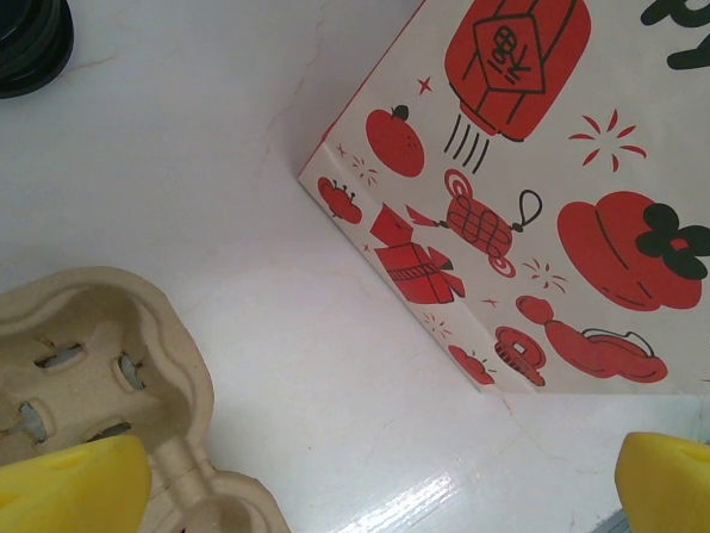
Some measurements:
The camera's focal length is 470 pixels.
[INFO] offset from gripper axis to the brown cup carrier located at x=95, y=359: 14 centimeters left, 7 centimeters down
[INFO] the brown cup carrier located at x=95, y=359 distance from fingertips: 20 centimeters
